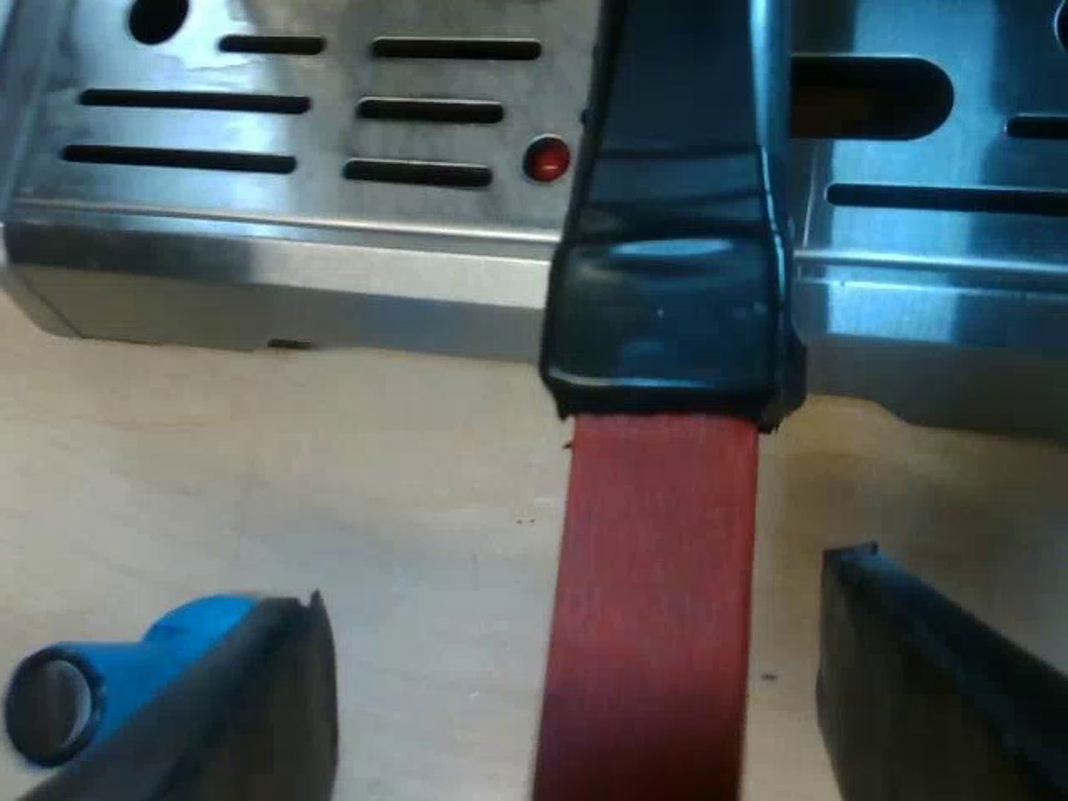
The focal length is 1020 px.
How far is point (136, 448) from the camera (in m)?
0.300
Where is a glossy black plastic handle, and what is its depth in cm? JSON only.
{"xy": [670, 287], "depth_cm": 10.3}
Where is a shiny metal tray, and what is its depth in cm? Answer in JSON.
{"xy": [194, 196], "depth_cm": 24.6}
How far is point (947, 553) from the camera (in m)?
0.240
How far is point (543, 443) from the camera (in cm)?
27.0
